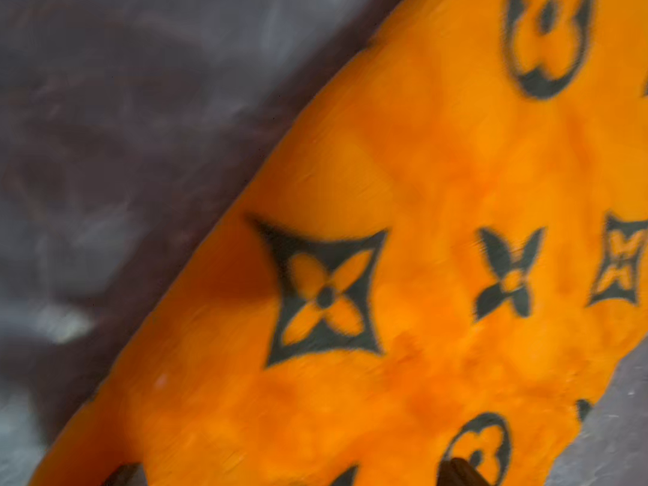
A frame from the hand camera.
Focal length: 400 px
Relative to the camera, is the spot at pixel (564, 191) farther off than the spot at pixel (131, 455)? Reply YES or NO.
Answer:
YES
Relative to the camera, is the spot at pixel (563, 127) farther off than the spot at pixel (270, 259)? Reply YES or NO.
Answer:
YES
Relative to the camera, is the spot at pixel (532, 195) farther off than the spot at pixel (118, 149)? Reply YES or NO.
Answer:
YES
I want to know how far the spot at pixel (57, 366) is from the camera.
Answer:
The depth is 108 millimeters.
